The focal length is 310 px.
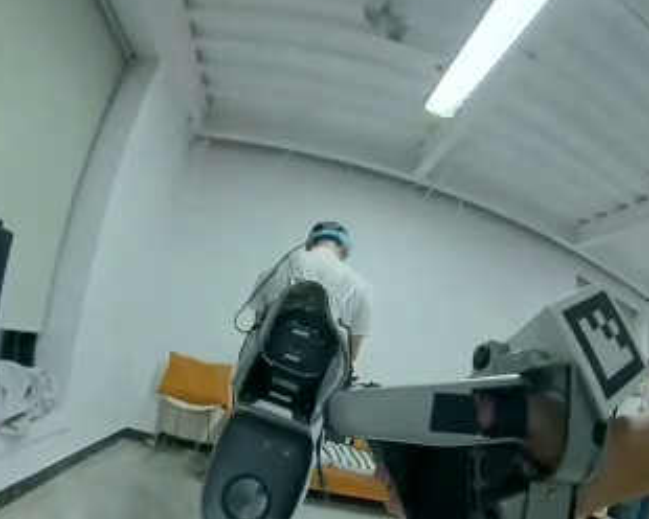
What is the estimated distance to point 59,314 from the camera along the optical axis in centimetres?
128.2

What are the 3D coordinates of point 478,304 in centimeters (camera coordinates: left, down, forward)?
(-146.1, 35.9, 300.7)

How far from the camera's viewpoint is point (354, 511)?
1727mm

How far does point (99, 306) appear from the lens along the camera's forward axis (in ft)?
4.94

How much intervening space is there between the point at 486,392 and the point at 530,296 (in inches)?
144.71

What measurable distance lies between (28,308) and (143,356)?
1.21 metres

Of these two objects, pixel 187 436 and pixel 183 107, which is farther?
pixel 183 107

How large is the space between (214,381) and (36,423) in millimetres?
1355

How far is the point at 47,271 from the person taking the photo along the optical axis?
1.27 m

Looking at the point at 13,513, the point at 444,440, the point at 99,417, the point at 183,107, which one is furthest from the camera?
the point at 183,107

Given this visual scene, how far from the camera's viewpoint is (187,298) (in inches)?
95.39

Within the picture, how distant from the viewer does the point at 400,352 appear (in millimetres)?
2697

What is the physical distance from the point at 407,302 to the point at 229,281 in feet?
5.05

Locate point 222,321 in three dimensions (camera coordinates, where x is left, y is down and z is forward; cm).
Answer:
(80.8, 47.5, 244.0)

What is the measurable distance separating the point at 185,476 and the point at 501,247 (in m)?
3.51

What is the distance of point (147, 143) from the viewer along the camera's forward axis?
1.91 metres

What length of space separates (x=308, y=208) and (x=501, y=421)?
2811mm

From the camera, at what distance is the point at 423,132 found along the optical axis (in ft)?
9.27

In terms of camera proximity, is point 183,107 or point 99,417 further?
point 183,107

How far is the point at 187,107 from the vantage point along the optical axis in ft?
8.14

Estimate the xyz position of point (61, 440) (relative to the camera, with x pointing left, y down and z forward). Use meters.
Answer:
(1.369, 0.881, 1.098)

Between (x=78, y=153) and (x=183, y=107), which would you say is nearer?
(x=78, y=153)

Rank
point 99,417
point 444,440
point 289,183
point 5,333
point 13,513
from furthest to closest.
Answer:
point 289,183 → point 99,417 → point 5,333 → point 13,513 → point 444,440
